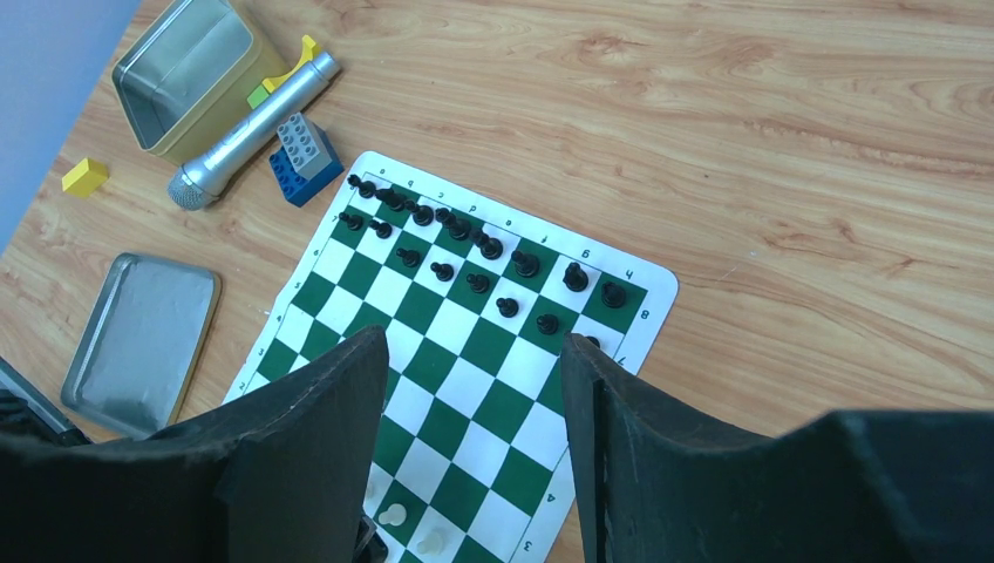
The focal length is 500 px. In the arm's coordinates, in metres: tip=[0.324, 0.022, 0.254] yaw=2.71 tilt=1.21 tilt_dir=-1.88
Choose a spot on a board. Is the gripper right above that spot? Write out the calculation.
Board: at (470, 458)
Going straight down, the gripper lands at: (596, 399)
Error right in the picture ≈ -0.098 m
Error up in the picture ≈ -0.040 m
Picture right, in the arm's axes = (cos(yaw), sin(yaw)) = (cos(2.71), sin(2.71)) = (-0.908, 0.418)
Picture up, in the arm's axes = (-sin(yaw), cos(yaw)) = (-0.418, -0.908)
Move = error right · picture right + error up · picture up = -0.098 · (-0.908, 0.418) + (-0.040) · (-0.418, -0.908) = (0.106, -0.005) m
Goal = tip + move = (0.324, 0.022) + (0.106, -0.005) = (0.430, 0.017) m
Distance to move = √(0.106² + (-0.005)²) = 0.106 m
Lined up (within 0.02 m)? 0.106 ≥ 0.02, so no
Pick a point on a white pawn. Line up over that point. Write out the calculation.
White pawn: at (395, 515)
Going straight down, the gripper lands at: (596, 399)
Error right in the picture ≈ -0.160 m
Error up in the picture ≈ -0.083 m
Picture right, in the arm's axes = (cos(yaw), sin(yaw)) = (cos(2.71), sin(2.71)) = (-0.908, 0.418)
Picture up, in the arm's axes = (-sin(yaw), cos(yaw)) = (-0.418, -0.908)
Move = error right · picture right + error up · picture up = -0.160 · (-0.908, 0.418) + (-0.083) · (-0.418, -0.908) = (0.180, 0.008) m
Goal = tip + move = (0.324, 0.022) + (0.180, 0.008) = (0.504, 0.030) m
Distance to move = √(0.180² + 0.008²) = 0.180 m
Lined up before moving (within 0.02 m)? 0.180 ≥ 0.02, so no
